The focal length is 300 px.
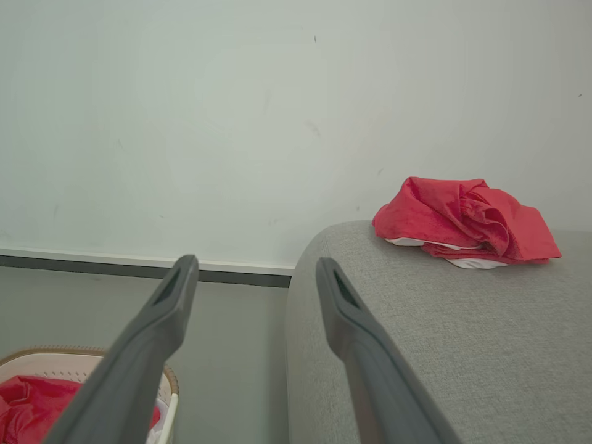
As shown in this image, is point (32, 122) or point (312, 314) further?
point (32, 122)

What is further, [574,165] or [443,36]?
[574,165]

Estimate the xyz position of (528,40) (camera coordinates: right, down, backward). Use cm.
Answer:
(43.0, -33.7, -60.9)

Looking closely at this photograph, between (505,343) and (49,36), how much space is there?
0.86 metres

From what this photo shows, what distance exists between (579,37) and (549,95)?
107 mm

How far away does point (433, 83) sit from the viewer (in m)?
0.64

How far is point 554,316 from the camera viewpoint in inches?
11.36

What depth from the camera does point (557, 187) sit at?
74.8 centimetres

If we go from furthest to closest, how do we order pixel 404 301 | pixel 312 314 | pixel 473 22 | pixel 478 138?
1. pixel 478 138
2. pixel 473 22
3. pixel 312 314
4. pixel 404 301

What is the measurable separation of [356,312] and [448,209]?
11.84 inches

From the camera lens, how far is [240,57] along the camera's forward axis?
597mm

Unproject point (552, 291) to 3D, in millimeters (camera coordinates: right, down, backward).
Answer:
(259, 71, -320)

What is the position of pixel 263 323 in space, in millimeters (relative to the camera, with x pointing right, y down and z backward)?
(-82, 251, -725)

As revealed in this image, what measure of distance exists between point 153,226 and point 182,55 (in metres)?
0.40

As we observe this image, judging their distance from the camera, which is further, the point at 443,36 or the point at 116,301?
the point at 116,301

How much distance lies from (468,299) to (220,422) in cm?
45.5

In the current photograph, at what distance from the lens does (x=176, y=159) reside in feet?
2.21

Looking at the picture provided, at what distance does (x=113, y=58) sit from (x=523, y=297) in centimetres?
76.0

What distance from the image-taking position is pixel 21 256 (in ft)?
2.46

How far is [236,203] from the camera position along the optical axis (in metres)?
0.73

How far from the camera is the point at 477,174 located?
0.72m

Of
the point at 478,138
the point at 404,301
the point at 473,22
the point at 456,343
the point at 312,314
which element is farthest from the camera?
the point at 478,138

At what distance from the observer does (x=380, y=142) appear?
686mm
